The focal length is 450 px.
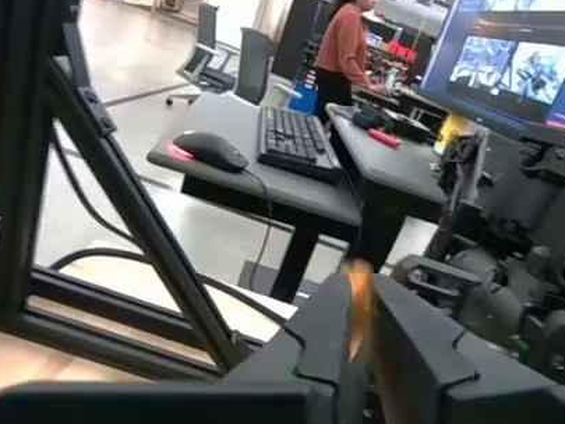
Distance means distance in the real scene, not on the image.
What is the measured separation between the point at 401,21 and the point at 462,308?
4.58m

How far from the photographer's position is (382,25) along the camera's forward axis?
4.28 meters

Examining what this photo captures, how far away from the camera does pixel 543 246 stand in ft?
0.67

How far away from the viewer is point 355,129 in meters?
0.99

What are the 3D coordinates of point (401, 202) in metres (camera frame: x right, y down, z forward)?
(0.191, -0.015, 0.714)

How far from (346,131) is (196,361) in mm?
657

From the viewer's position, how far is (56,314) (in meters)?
0.42

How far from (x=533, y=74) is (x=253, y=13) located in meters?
4.13

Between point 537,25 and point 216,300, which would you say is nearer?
point 216,300

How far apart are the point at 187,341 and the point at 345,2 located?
121.71 inches

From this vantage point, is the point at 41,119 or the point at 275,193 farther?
the point at 275,193

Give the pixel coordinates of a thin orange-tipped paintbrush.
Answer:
(357, 303)

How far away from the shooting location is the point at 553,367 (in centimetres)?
16.8

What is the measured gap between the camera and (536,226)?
230mm

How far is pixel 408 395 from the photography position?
73mm

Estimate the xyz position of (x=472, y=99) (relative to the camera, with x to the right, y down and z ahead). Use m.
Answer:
(0.393, -0.232, 0.905)

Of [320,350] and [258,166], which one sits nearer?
[320,350]

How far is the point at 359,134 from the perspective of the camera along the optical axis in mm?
949
